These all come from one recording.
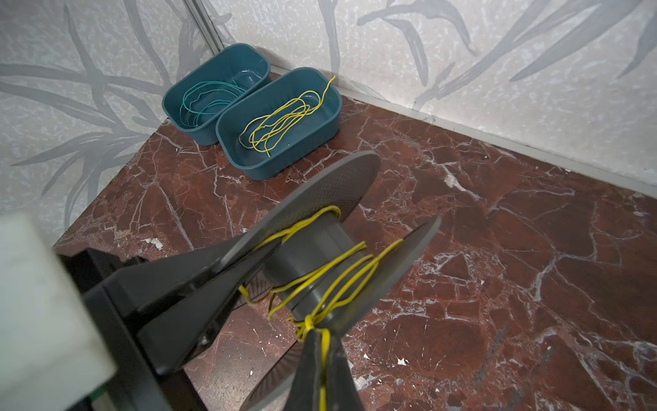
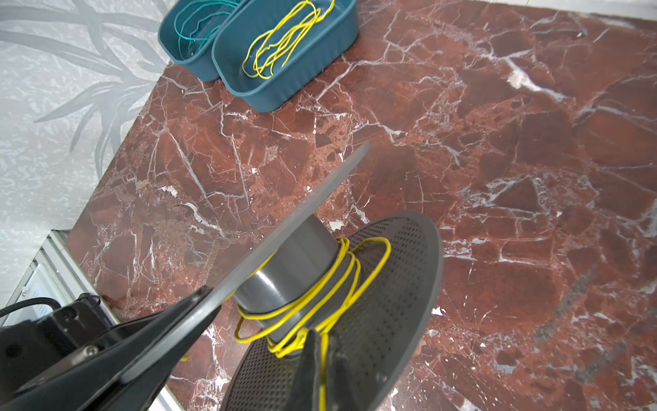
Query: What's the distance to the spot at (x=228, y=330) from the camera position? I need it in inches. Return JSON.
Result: {"result_in": 13.7}
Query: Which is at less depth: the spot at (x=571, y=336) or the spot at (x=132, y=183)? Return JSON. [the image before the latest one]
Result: {"result": "spot at (x=571, y=336)"}
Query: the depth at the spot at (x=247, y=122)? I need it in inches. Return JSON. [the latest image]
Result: {"result_in": 16.8}
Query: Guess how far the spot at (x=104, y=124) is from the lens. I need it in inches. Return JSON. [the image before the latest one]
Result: {"result_in": 21.6}
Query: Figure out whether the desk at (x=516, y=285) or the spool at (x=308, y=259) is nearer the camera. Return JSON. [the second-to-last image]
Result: {"result": "spool"}
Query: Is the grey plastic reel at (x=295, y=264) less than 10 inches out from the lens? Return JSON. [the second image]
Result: {"result": true}
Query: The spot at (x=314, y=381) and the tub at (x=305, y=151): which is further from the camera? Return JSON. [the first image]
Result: {"result": "tub at (x=305, y=151)"}
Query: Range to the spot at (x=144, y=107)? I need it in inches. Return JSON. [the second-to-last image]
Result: {"result_in": 23.8}
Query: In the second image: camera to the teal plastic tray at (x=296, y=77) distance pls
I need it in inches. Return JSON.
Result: {"result_in": 14.4}
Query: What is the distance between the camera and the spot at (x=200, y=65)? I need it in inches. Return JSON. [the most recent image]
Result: {"result_in": 17.0}
